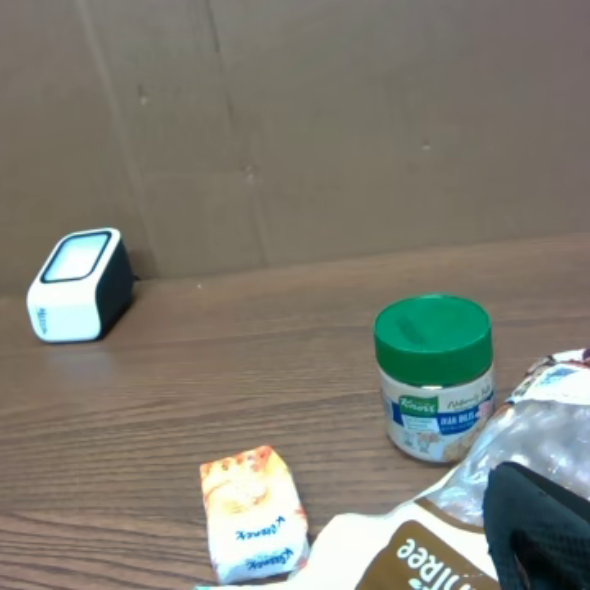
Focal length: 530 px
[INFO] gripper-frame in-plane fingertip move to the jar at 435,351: 11.0 cm right / 7.8 cm down
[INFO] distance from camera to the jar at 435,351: 28.9 cm
